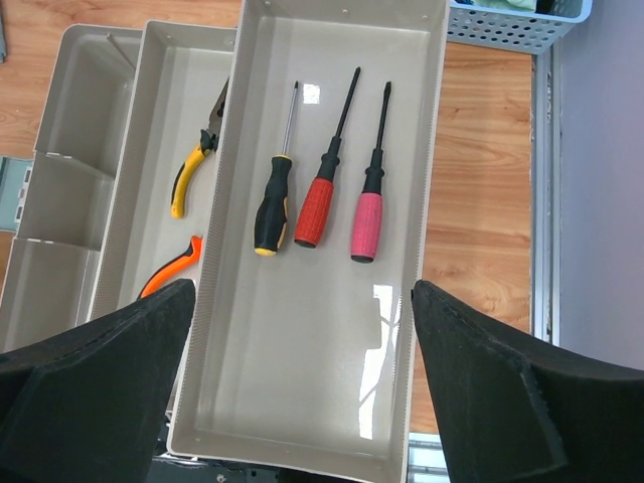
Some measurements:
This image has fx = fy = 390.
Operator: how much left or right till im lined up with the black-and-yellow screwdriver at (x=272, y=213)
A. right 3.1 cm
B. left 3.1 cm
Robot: B
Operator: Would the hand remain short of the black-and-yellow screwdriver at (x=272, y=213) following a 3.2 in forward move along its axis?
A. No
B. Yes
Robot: B
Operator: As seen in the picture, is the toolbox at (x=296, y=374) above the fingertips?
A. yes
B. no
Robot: B
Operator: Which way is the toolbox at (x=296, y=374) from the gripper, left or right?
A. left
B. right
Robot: A
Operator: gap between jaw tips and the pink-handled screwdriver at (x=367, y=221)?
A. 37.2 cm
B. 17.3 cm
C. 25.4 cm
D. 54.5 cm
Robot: B
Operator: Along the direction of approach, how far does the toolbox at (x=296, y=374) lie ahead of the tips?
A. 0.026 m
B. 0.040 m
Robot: B
